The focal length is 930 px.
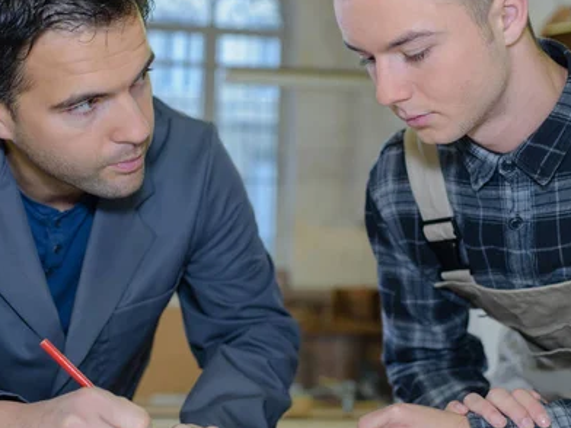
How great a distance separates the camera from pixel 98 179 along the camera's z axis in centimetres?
171

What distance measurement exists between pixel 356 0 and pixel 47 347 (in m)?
0.74

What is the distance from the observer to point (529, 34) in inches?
66.6

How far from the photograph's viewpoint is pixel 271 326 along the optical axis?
1892mm

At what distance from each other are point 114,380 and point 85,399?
25.3 inches

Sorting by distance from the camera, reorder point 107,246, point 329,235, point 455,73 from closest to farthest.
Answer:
1. point 455,73
2. point 107,246
3. point 329,235

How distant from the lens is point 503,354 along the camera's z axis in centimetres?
232

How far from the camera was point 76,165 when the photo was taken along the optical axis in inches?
67.2

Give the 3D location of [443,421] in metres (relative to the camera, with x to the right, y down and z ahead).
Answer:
(0.24, 0.32, 1.43)

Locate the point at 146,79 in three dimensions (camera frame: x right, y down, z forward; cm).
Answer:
(-26, -26, 177)

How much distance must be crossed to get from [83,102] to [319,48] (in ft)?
28.9

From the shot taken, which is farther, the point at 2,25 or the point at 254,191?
the point at 254,191

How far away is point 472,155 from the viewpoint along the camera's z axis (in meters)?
1.73

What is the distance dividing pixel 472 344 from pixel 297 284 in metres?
7.45

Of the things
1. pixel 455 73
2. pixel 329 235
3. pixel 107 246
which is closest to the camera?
pixel 455 73

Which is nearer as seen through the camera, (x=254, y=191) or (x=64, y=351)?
(x=64, y=351)

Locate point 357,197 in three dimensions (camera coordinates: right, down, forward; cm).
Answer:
(78, -18, 1010)

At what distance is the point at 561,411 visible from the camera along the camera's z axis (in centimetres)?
146

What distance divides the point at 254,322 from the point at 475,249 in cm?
47

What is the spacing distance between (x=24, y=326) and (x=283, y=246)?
849cm

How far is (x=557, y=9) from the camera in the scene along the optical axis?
550cm

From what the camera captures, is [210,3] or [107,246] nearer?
[107,246]

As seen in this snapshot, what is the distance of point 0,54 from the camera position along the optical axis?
1684 mm
